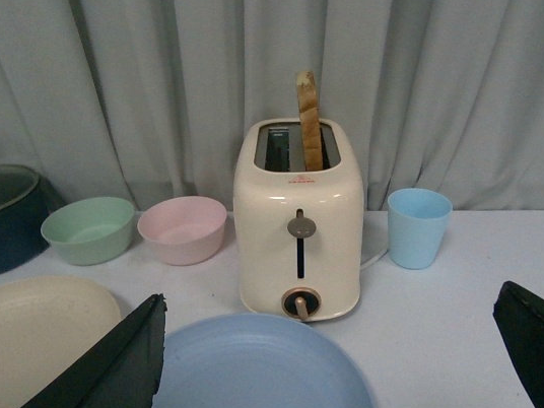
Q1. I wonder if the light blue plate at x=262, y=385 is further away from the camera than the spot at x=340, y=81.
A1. no

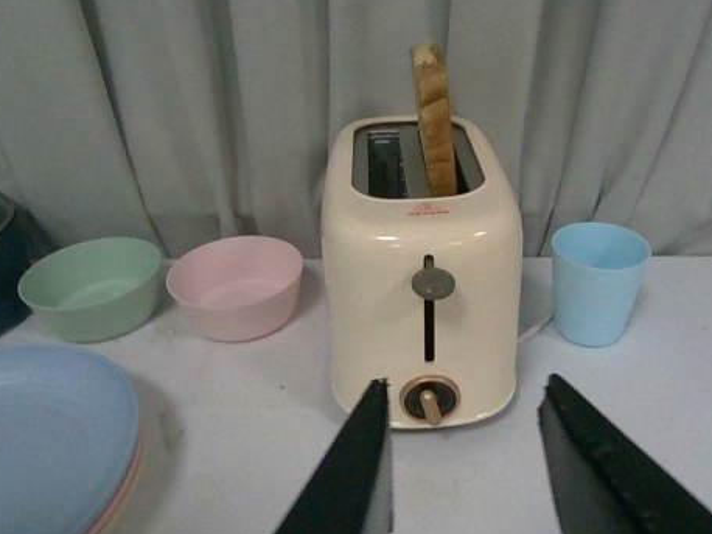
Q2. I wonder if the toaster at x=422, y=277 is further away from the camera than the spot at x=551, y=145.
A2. no

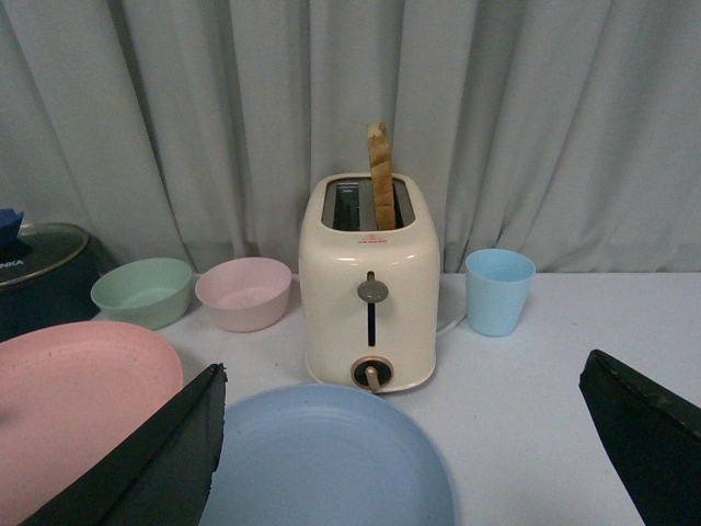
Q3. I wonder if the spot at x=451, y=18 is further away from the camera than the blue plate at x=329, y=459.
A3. yes

